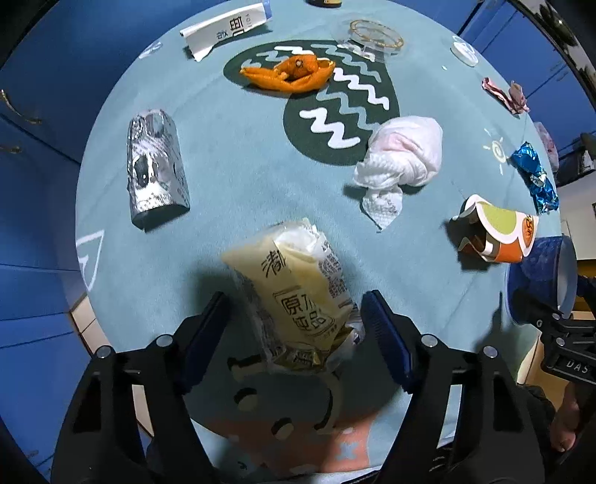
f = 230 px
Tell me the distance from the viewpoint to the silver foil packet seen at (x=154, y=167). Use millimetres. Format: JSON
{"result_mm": 107}
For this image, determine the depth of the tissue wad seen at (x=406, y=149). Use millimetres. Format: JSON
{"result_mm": 109}
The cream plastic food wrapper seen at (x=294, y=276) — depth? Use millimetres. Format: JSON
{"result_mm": 96}
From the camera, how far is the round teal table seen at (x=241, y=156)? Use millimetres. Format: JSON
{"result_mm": 132}
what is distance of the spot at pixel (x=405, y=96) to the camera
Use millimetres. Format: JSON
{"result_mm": 146}
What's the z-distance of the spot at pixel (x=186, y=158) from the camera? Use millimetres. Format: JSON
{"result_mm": 131}
